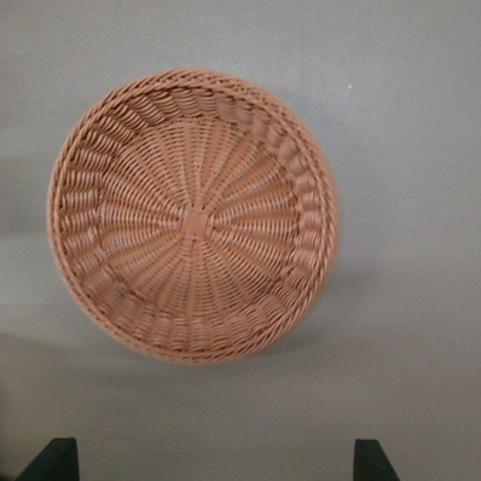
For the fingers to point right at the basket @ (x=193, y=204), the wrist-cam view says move up.
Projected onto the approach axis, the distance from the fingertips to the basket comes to 36.0 cm.
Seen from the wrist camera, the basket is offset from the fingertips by 5.1 cm left.
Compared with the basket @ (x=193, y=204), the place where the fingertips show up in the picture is lower.
